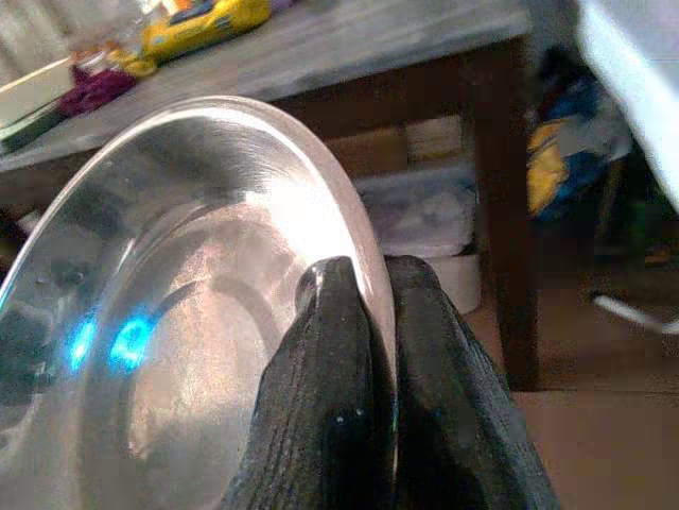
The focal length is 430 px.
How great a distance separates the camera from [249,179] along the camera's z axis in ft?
0.442

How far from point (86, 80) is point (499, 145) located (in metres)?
0.721

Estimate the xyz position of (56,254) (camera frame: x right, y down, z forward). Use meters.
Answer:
(-0.113, 0.002, 0.170)

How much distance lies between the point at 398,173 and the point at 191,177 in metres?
0.915

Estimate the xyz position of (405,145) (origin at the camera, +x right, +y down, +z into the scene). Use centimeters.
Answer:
(15.3, -24.3, 100.5)

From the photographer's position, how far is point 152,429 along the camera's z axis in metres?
0.144

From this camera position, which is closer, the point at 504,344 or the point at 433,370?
the point at 433,370

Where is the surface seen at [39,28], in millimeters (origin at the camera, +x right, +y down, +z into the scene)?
(-844, -620, 1209)

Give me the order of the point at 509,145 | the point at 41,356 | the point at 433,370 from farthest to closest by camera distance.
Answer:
1. the point at 509,145
2. the point at 41,356
3. the point at 433,370

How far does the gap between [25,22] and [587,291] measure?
1.617 metres

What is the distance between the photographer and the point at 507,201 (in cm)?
53.3

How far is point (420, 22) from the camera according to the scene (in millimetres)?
471

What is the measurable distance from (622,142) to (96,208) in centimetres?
83.0

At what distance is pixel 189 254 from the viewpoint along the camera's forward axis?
15.8 cm

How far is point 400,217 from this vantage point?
938mm

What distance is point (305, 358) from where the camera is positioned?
2.52 inches

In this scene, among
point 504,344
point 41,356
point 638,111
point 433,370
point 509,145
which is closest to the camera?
point 433,370

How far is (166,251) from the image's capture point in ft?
0.543

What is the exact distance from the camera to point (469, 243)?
2.795 ft

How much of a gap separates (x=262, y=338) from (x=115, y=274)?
0.279 feet

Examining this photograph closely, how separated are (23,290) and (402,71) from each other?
393mm

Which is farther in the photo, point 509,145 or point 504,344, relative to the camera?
point 504,344

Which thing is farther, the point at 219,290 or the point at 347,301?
the point at 219,290
